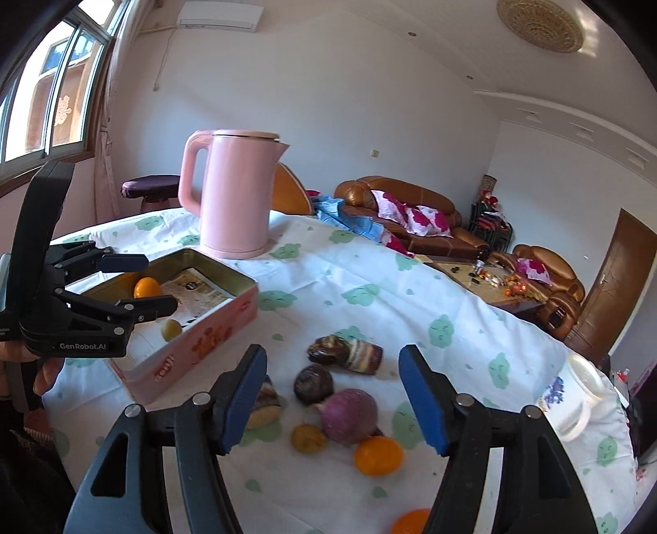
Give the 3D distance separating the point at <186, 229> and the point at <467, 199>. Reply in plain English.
Just about 4.381 m.

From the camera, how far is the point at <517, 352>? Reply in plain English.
0.320 m or so.

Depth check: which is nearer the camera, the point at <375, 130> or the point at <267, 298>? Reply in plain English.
The point at <267, 298> is nearer.

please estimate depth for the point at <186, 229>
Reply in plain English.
It's about 0.479 m away.

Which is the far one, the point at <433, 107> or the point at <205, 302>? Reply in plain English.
The point at <433, 107> is further.

